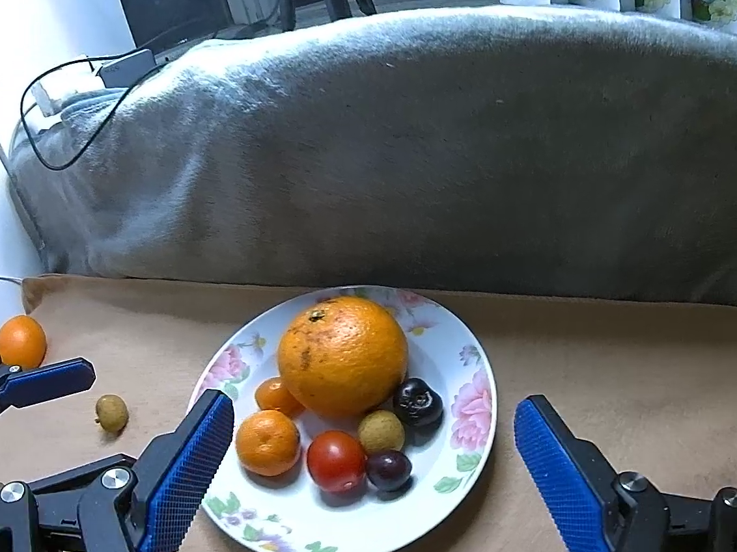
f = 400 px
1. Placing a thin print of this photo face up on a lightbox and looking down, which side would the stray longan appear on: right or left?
left
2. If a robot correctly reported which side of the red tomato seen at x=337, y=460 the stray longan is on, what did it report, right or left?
left
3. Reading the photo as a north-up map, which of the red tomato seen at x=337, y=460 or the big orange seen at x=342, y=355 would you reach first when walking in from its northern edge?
the big orange
